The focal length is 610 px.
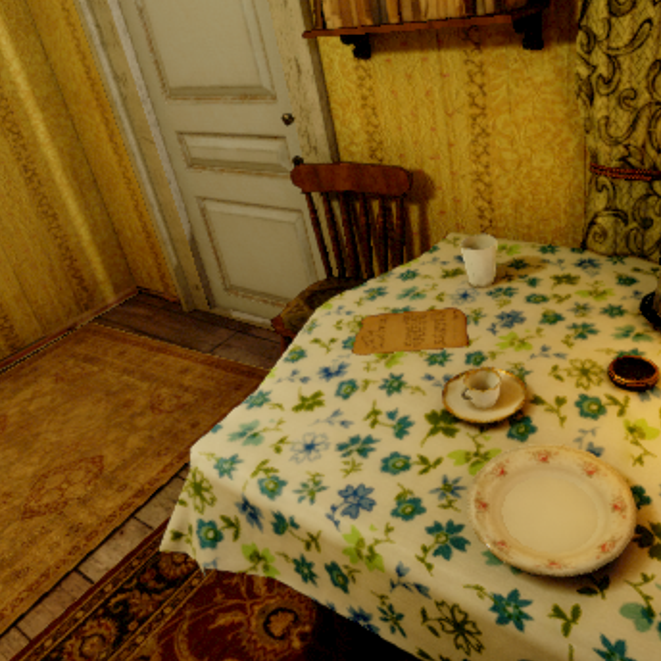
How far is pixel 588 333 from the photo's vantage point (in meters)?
1.56

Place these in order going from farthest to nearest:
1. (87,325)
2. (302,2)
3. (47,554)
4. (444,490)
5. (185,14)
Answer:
(87,325)
(185,14)
(47,554)
(302,2)
(444,490)

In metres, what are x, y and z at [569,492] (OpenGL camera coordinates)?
(0.46, -0.30, -1.15)

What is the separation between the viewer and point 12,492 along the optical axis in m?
2.91

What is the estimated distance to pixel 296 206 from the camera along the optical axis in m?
3.04

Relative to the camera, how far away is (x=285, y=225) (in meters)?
3.17

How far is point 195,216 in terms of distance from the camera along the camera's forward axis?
3644 mm

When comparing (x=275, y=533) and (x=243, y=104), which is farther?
(x=243, y=104)

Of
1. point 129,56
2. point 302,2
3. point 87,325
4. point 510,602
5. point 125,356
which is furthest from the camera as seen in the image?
point 87,325

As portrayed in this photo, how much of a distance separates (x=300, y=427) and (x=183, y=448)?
155 cm

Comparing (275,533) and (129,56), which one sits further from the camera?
(129,56)

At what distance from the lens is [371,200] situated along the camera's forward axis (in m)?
2.63

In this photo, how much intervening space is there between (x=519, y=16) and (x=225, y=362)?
237 centimetres

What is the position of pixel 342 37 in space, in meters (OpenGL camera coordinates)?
(0.05, 1.07, -2.16)

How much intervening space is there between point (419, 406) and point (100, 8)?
2.80m

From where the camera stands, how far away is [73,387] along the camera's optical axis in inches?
140

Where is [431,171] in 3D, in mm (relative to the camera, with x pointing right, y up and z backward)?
(405, 631, -2353)

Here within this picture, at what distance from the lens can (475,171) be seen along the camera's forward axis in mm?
2224

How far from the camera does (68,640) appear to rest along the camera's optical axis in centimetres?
222

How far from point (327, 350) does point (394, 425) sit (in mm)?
394

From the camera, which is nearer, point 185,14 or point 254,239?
point 185,14

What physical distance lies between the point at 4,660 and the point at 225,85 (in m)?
2.39

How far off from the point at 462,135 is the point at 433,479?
55.0 inches
